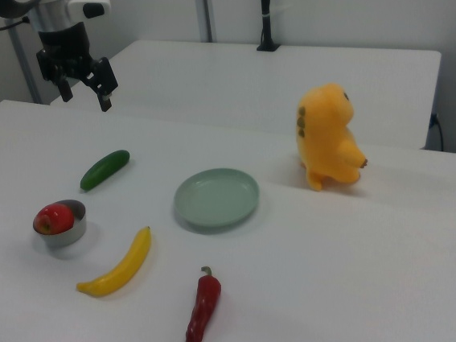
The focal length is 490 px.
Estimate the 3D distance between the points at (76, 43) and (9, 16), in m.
0.142
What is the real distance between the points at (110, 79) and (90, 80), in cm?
3.5
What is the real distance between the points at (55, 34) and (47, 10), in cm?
5.1
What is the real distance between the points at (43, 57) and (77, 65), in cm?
7.8
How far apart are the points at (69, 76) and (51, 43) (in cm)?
8.5
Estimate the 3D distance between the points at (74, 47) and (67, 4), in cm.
7.3
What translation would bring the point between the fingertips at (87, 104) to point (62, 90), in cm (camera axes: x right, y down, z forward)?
-4.5, -2.5, -0.4
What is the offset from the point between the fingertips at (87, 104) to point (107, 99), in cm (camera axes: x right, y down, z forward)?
4.5, -0.5, -4.2
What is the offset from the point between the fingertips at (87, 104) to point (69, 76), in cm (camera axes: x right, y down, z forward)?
-2.1, -4.6, -4.7
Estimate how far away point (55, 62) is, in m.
0.857
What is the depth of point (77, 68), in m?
0.836
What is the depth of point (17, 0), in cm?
65.6
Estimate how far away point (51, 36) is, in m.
0.783
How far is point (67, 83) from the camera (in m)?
0.913
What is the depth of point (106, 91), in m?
0.839
